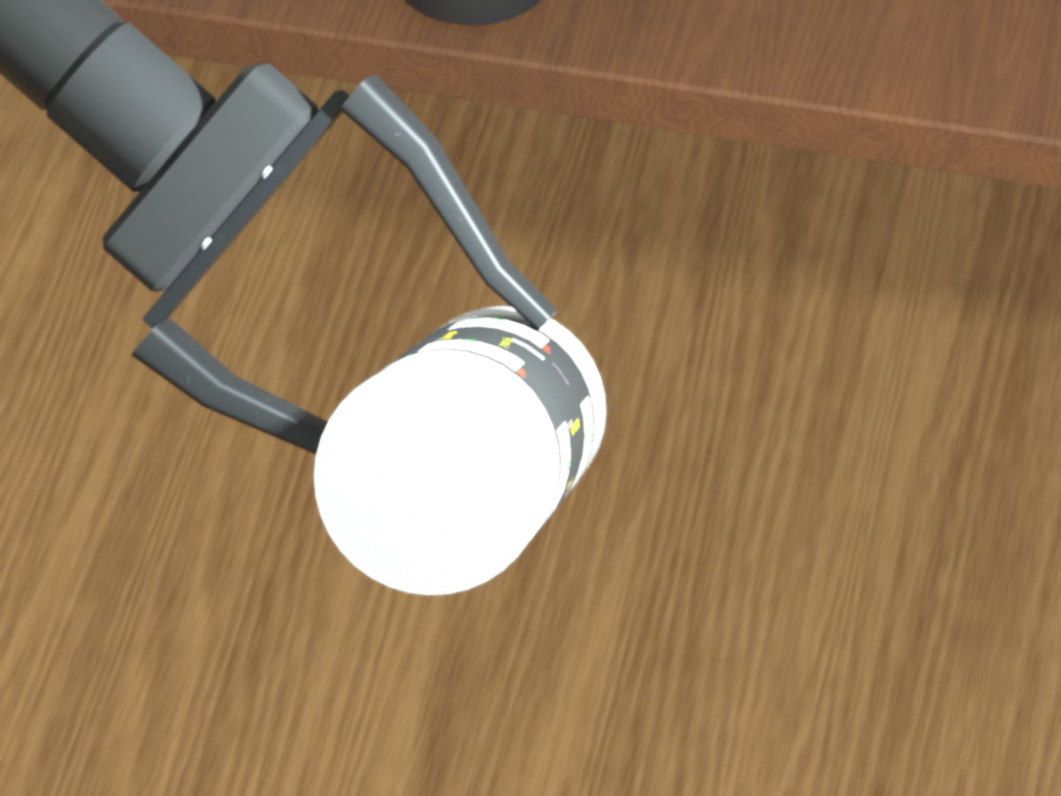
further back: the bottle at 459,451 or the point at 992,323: The point at 992,323
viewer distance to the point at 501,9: 2.08 meters
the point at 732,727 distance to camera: 2.88 meters
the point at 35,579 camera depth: 2.97 meters
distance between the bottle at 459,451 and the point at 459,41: 0.65 meters
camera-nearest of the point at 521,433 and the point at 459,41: The point at 521,433
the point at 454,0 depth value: 2.07 meters
